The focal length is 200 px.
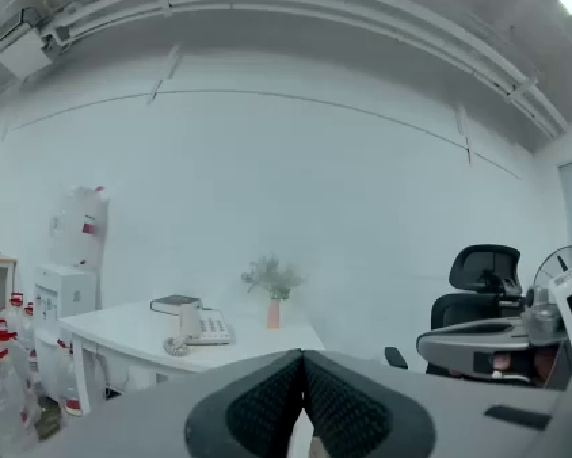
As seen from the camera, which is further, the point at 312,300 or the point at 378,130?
the point at 378,130

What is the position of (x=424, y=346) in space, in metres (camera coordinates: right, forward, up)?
(0.125, 0.143, -0.104)

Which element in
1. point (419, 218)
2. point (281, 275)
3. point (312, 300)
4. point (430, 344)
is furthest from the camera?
point (419, 218)

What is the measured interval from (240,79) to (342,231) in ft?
4.314

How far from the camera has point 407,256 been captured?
3.651ft

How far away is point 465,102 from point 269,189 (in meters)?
2.120

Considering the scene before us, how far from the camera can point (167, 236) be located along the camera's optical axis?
1.098 m

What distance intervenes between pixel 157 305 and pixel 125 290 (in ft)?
1.453

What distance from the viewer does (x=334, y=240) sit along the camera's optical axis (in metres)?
1.119

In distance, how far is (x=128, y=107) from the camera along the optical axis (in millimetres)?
1285

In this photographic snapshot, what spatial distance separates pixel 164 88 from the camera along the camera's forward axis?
4.312ft

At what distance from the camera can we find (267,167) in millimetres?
1193

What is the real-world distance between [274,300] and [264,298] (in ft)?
0.658

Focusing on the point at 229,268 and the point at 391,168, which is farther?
the point at 391,168

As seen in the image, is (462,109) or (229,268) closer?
(229,268)

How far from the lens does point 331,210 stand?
3.781ft

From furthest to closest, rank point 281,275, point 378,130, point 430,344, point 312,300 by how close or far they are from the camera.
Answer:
point 378,130 > point 312,300 > point 281,275 > point 430,344

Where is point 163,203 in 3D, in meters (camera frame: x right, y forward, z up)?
(-0.732, 1.135, 0.158)

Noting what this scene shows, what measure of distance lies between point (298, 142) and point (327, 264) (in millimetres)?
763

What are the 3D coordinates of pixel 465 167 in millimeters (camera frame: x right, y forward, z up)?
(1403, 1265, 520)

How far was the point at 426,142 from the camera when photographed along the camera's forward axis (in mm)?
1283

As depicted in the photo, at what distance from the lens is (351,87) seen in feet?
4.453

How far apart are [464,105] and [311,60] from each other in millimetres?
1499
